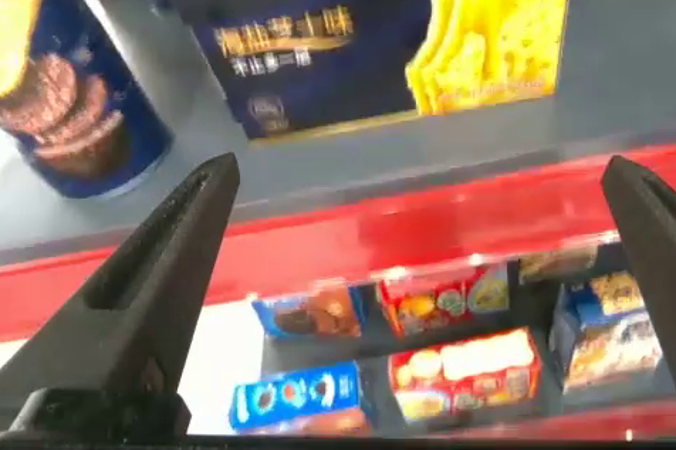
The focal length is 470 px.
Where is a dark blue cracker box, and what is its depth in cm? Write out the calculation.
Position in the image: (323, 314)
Edge pixels: (257, 314), (364, 311)
Size in pixels = sqrt((364 - 257)**2 + (314 - 311)**2) = 107 px
Actual size ~ 12.6 cm
Depth = focal length * actual size / size in pixels = 470 * 12.6 / 107 = 55.3 cm
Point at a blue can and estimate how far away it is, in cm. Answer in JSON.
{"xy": [23, 53], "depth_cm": 18.1}
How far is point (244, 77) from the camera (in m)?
0.208
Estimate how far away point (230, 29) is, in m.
0.190
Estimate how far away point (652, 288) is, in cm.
9.9
